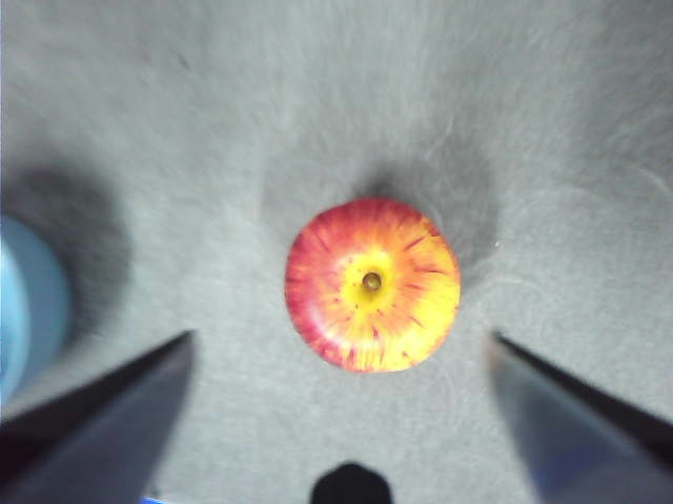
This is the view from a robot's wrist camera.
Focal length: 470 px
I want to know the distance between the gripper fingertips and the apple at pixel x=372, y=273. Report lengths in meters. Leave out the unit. 0.050
